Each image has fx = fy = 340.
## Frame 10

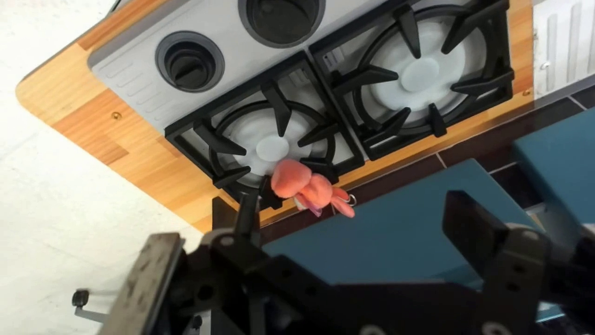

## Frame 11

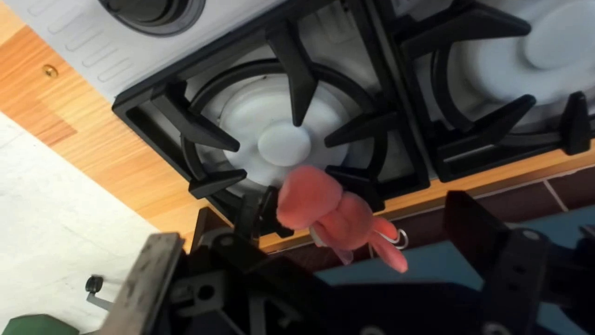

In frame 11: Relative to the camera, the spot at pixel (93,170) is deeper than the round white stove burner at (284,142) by 5.9 centimetres.
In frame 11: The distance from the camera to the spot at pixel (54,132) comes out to 22.5 centimetres.
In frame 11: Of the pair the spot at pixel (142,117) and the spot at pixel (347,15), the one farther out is the spot at pixel (142,117).
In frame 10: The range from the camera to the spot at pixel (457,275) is 26.9 centimetres.
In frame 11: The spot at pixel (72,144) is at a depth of 23.2 centimetres.
